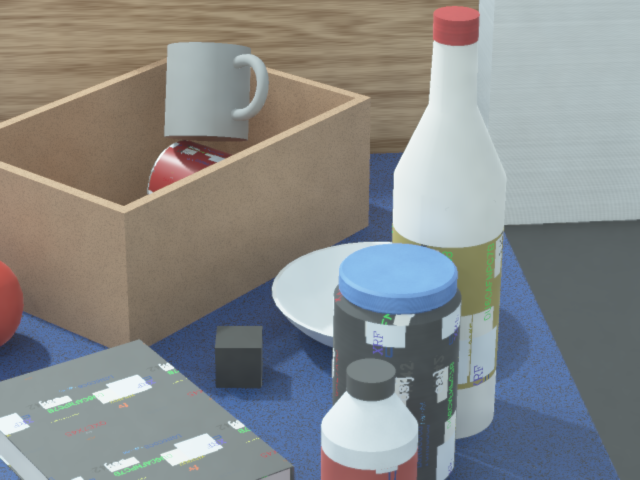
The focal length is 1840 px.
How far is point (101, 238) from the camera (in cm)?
137.4
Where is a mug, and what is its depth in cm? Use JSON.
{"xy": [212, 91], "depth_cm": 152.7}
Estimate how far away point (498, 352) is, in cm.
141.0
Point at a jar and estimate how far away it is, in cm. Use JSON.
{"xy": [407, 333], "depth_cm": 117.1}
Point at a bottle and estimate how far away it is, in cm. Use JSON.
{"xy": [369, 428], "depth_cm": 111.7}
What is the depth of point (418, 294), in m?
1.17
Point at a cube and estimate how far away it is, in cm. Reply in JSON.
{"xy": [239, 357], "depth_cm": 134.8}
